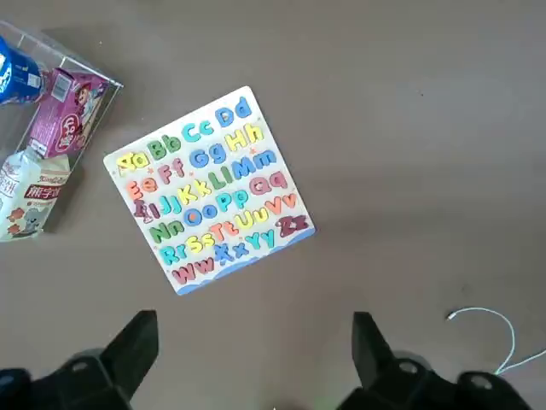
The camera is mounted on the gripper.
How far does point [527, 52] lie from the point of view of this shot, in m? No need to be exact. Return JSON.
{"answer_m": 0.60}
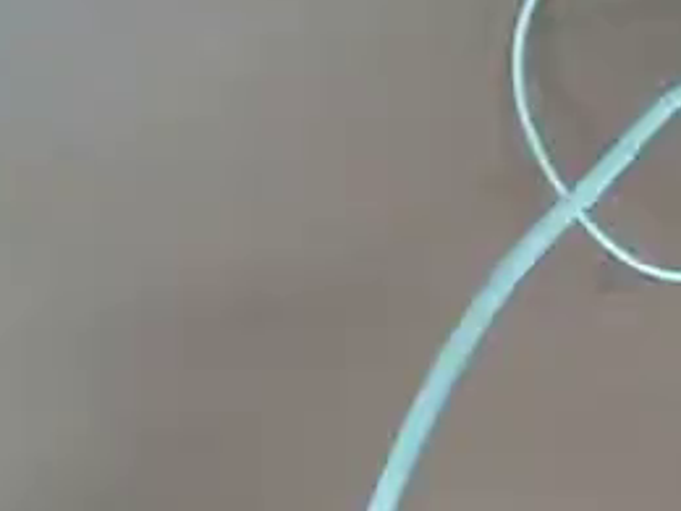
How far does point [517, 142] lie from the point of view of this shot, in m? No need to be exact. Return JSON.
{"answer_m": 0.46}
